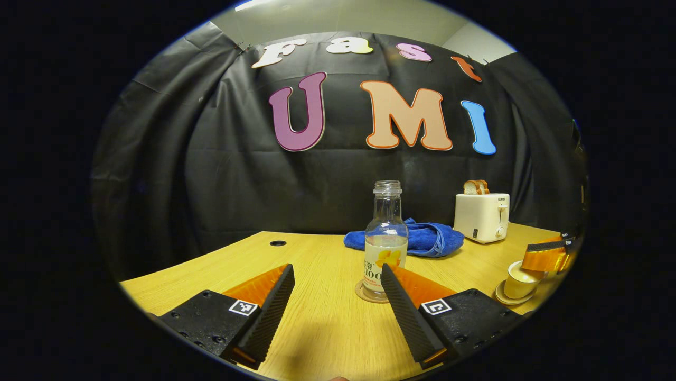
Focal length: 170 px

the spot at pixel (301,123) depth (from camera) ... 544 mm.
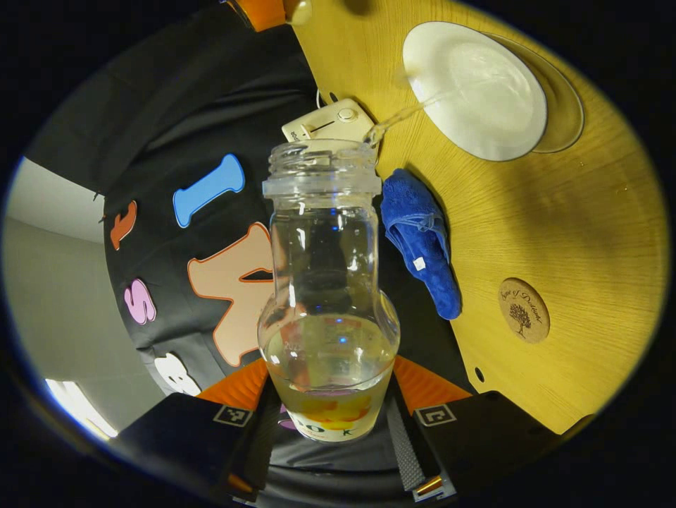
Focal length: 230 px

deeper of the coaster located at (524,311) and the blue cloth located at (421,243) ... The blue cloth.
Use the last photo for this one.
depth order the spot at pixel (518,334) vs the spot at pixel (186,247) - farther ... The spot at pixel (186,247).
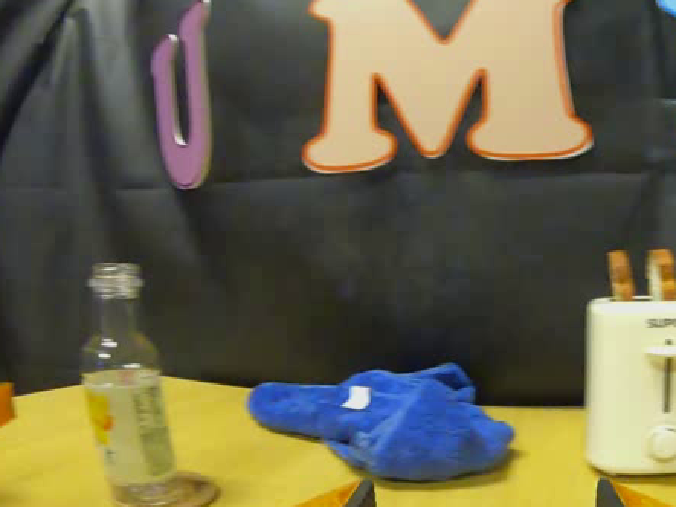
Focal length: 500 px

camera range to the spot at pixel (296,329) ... 730 mm.
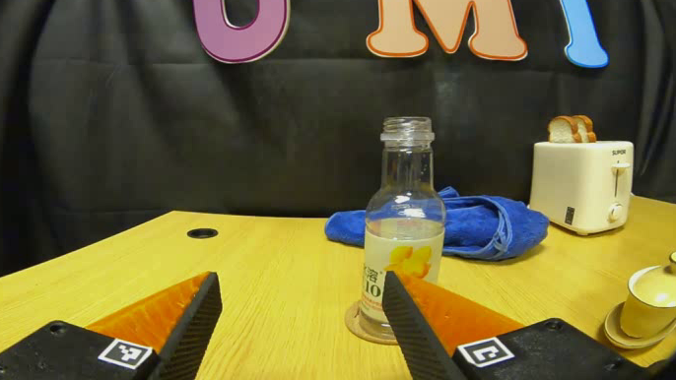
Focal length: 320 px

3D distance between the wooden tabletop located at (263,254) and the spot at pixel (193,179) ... 278 mm.
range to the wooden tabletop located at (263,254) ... 417 mm.
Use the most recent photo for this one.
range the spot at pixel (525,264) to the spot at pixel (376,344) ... 233 mm.
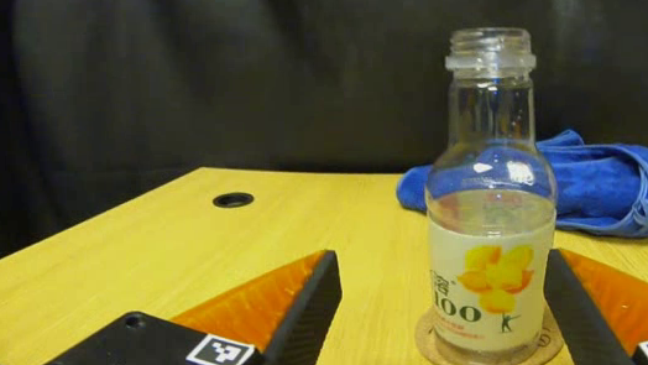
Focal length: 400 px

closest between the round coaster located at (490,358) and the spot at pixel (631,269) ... The round coaster located at (490,358).
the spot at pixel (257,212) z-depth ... 452 mm.
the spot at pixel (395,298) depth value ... 264 mm.
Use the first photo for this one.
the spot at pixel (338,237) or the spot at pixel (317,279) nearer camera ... The spot at pixel (317,279).
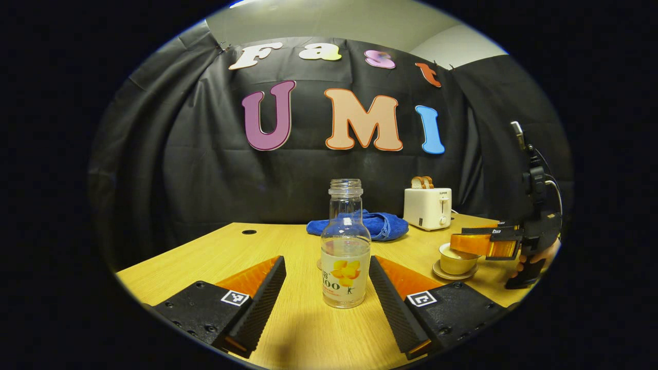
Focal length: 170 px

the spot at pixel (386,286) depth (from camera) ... 96 mm.
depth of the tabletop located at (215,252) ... 307 mm.
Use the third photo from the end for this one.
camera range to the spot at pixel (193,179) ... 583 mm.
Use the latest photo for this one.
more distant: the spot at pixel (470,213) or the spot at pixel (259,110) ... The spot at pixel (470,213).
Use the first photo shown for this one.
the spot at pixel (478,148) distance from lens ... 486 mm.
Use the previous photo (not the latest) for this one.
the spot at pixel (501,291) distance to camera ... 149 mm.
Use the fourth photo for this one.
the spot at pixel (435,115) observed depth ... 550 mm.
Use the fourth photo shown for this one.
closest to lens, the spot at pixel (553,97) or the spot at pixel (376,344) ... The spot at pixel (376,344).
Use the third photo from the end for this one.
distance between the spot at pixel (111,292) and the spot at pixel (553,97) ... 806 mm.
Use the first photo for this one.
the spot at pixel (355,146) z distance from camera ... 546 mm.
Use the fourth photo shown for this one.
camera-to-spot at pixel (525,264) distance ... 336 mm.
